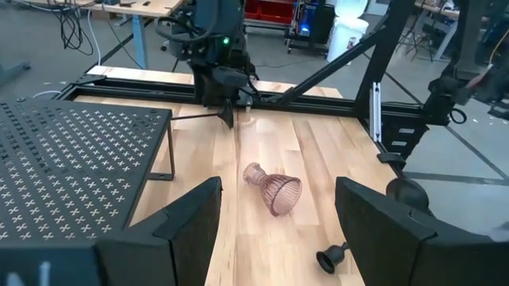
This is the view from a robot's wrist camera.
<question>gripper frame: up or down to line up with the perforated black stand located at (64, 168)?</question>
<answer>down</answer>
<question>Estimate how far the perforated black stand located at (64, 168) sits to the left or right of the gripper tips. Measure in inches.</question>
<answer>left: 7.9in</answer>
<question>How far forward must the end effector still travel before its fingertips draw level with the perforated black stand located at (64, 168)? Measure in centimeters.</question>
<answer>13.3cm</answer>
